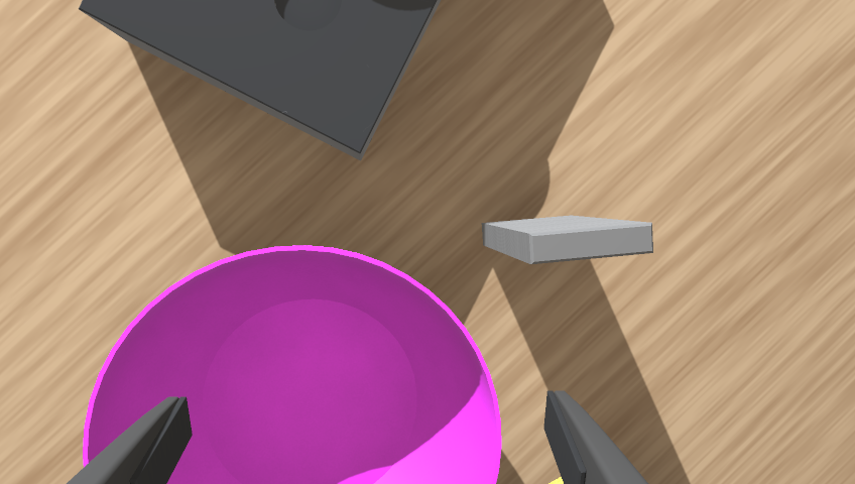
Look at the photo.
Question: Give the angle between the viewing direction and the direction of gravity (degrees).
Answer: about 8°

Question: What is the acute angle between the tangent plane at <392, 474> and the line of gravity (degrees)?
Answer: about 48°

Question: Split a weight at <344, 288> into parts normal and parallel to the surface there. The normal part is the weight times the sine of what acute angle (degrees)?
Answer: about 43°

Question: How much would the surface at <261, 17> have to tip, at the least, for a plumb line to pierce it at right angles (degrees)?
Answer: about 0°

